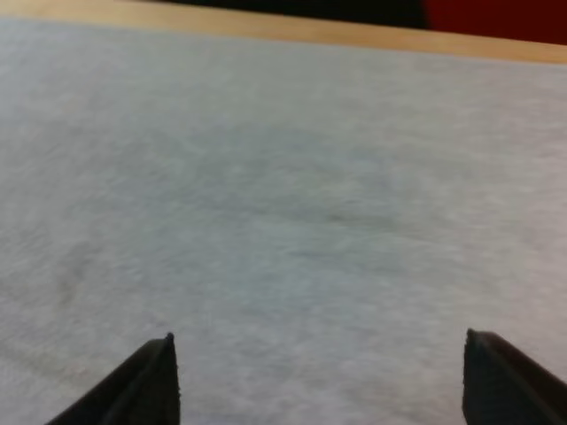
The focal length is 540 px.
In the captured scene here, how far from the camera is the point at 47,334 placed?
0.381 metres

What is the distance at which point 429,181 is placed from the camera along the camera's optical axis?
1.364ft

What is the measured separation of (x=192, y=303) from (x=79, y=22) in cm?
36.5

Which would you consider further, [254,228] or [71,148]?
[71,148]

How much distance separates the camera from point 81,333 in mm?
379

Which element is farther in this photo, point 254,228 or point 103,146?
point 103,146

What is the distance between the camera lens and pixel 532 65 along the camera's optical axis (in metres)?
0.469

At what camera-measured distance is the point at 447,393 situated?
0.331 m

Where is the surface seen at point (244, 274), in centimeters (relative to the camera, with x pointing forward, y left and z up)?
(39.0, 3.3, -3.9)

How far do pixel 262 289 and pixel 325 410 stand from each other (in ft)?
0.307

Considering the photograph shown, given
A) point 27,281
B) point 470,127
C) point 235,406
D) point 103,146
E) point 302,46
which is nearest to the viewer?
point 235,406

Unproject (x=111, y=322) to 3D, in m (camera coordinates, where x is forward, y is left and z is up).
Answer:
(0.381, 0.125, -0.071)

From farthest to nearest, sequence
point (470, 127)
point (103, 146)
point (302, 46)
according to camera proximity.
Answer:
1. point (302, 46)
2. point (103, 146)
3. point (470, 127)

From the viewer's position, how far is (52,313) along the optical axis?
1.277 feet

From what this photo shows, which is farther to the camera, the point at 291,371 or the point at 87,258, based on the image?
the point at 87,258

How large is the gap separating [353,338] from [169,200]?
0.185 meters

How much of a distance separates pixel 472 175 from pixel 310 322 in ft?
0.558

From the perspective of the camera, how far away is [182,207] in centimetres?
42.9

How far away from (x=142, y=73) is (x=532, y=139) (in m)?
0.353

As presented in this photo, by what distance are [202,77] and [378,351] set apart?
30.5 cm

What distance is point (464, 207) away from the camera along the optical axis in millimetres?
400

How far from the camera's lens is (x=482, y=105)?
45.1 centimetres

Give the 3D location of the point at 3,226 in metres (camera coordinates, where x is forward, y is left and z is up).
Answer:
(0.438, 0.230, -0.004)
